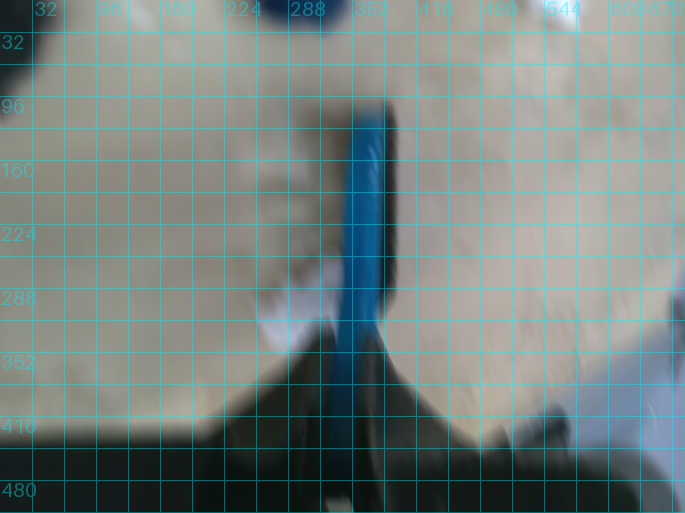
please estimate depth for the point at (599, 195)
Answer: 0.318 m
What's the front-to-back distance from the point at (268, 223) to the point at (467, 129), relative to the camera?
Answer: 0.033 m
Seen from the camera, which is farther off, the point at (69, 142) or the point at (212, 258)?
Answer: the point at (212, 258)
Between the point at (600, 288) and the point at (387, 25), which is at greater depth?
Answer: the point at (600, 288)
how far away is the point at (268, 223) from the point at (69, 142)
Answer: 0.076 m
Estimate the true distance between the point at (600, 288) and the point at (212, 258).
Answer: 0.315 m
